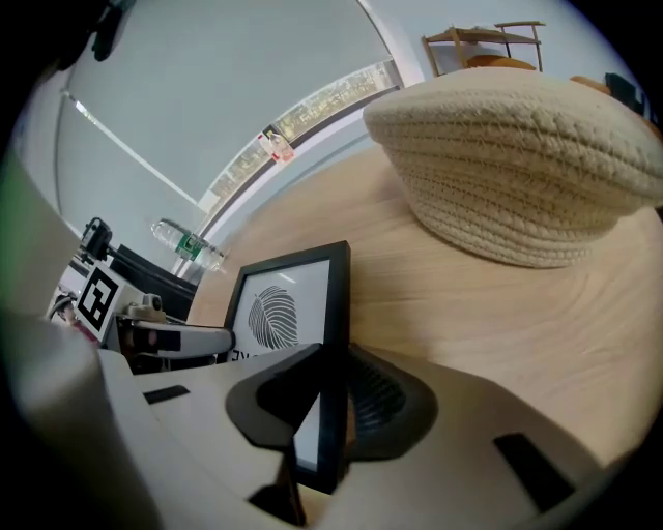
Please tell me the depth of the surface at [339, 225] as seen from the camera. 19.2 centimetres
closer to camera: the surface at [299, 122] or the surface at [401, 291]? the surface at [401, 291]
Tell me which of the surface at [230, 162] and the surface at [370, 255] sits nearer to the lens. the surface at [370, 255]
From the camera's point of view, which is nearer: the surface at [300, 232] or the surface at [191, 248]? the surface at [300, 232]
need distance the surface at [300, 232] to the surface at [191, 248] 30.5 centimetres
